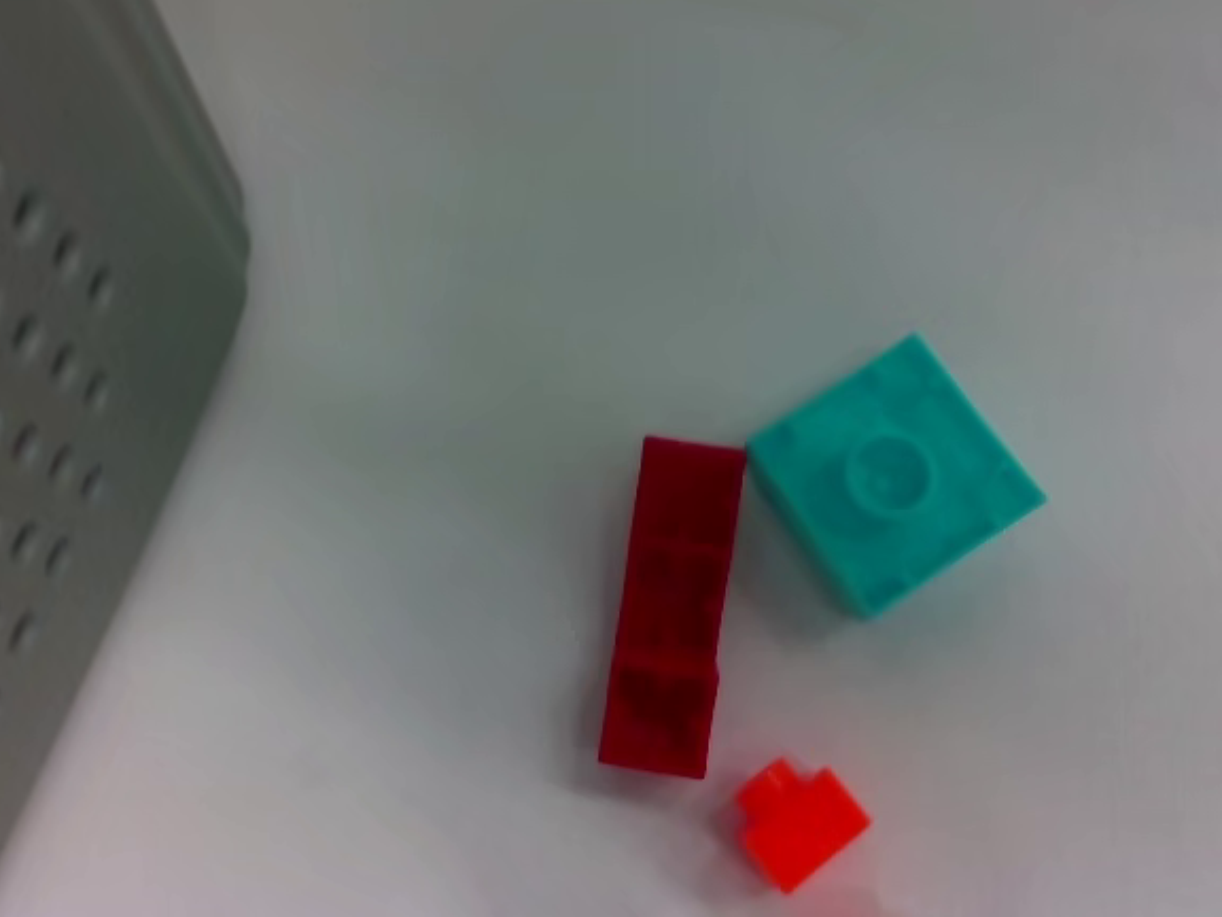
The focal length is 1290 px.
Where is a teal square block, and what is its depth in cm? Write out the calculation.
Pixel: (894, 476)
Edge pixels: (792, 540), (979, 415)
Span in pixels = √((979 − 792)² + (540 − 415)²) = 225 px
Real span ≈ 3.4 cm
Distance = focal length × real span ÷ span in pixels = 1290 × 3.4 ÷ 225 = 19.5 cm
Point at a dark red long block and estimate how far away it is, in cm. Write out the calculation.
Pixel: (673, 610)
Edge pixels: (651, 771), (696, 443)
Span in pixels = √((696 − 651)² + (771 − 443)²) = 331 px
Real span ≈ 4.8 cm
Distance = focal length × real span ÷ span in pixels = 1290 × 4.8 ÷ 331 = 18.7 cm
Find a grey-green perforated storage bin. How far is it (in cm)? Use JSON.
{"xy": [13, 429], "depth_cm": 14.7}
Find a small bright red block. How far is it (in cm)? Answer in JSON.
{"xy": [798, 824], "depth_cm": 18.0}
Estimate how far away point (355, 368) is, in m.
0.21
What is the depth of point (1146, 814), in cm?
19.0
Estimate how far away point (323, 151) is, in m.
0.22
